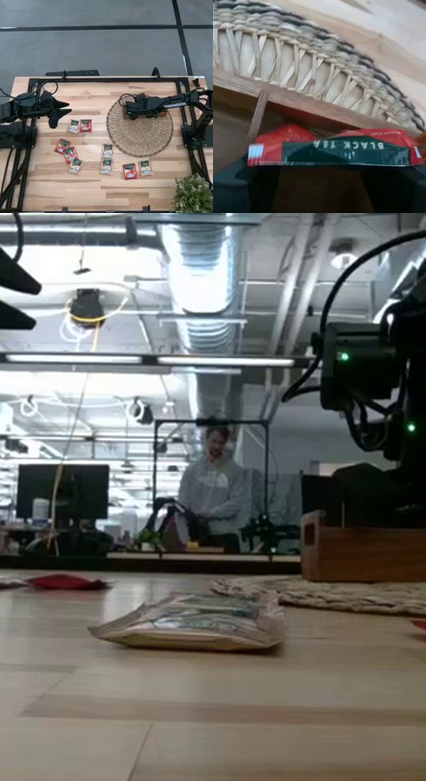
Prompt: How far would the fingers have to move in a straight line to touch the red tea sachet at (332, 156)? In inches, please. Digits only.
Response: 1.8

